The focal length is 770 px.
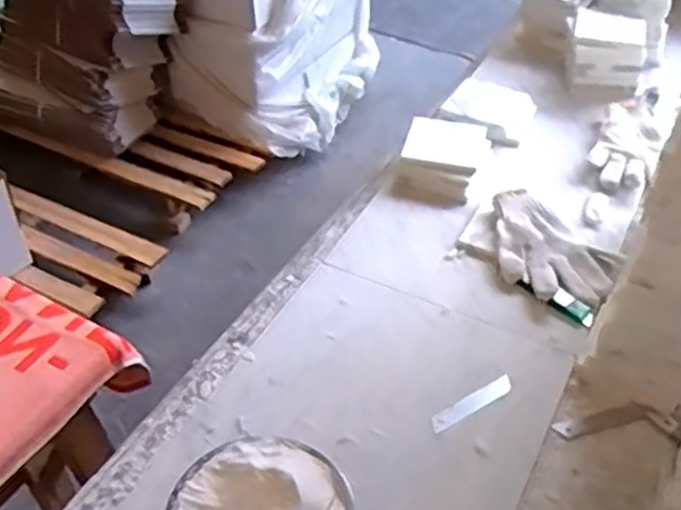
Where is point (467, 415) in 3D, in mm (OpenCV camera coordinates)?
(124, 158, 763)

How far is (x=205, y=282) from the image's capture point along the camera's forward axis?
7.349 feet

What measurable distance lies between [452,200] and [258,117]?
4.893 feet

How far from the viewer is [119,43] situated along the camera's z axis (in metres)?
2.145

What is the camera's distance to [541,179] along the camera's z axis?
1042mm

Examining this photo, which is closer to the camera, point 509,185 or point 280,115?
point 509,185

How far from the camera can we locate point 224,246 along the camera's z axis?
2305 millimetres

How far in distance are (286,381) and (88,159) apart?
1780 mm

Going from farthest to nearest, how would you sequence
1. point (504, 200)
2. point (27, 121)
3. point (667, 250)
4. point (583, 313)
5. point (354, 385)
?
point (27, 121)
point (504, 200)
point (583, 313)
point (354, 385)
point (667, 250)

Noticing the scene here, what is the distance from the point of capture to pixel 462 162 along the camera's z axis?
3.385 ft

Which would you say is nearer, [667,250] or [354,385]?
[667,250]

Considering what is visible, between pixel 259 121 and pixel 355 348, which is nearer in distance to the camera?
pixel 355 348

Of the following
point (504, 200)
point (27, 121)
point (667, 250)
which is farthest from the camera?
point (27, 121)

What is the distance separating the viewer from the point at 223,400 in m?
0.776

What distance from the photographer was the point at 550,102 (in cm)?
121.3

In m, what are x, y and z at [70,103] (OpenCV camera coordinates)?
(-0.802, -0.450, 2.293)

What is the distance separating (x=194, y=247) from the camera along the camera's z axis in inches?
89.27

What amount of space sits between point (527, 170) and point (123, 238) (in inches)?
55.46

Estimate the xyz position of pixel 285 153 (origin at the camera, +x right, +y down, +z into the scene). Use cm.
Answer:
(-17.8, -32.9, 249.6)

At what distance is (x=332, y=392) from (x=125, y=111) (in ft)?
5.792

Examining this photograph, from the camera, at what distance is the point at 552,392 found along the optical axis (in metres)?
0.792

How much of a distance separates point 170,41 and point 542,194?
5.512ft

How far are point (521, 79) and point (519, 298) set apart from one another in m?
0.491
